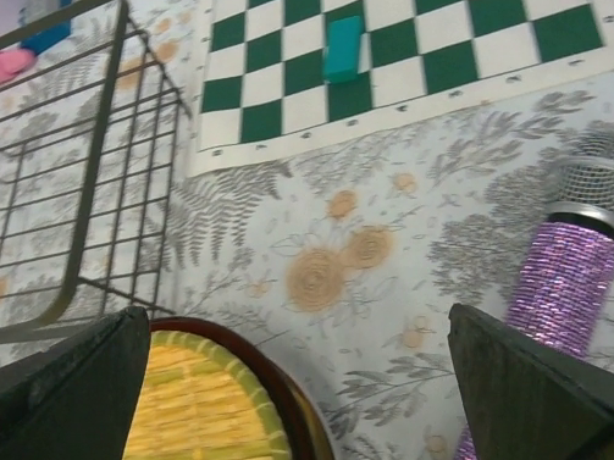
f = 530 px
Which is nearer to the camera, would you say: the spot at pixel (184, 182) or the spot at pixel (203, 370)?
The spot at pixel (203, 370)
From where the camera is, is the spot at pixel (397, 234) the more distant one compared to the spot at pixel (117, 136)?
No
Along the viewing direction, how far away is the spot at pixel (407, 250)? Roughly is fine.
336 mm
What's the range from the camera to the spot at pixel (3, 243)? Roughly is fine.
517 mm
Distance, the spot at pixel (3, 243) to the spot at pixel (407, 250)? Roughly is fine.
408 mm
